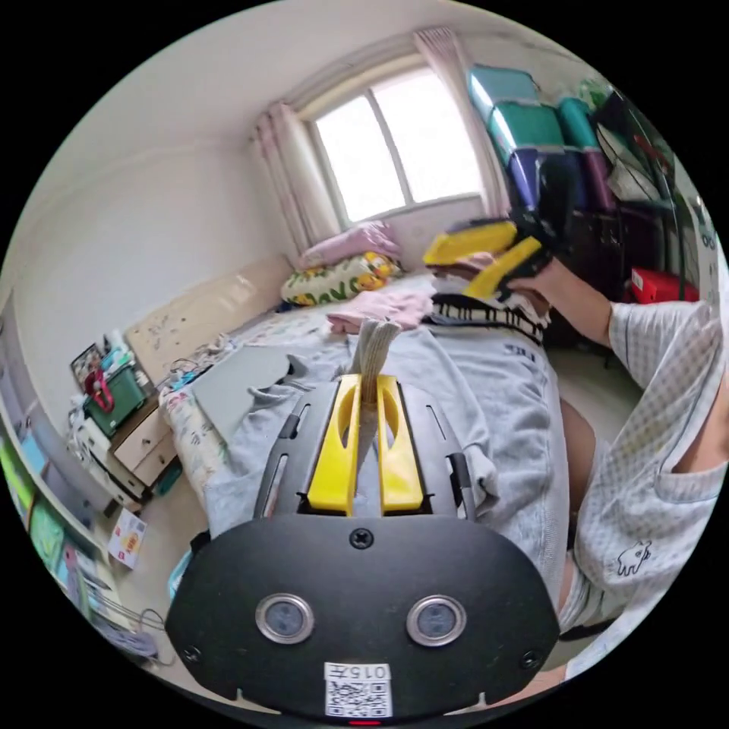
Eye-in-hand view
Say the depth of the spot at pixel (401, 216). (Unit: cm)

Its depth is about 256.3 centimeters.

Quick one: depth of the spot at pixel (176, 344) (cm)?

Approximately 232.7 centimeters.

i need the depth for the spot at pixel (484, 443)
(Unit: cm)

Close to 37.9 centimeters.

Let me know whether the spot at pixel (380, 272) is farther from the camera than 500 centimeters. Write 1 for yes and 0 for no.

0

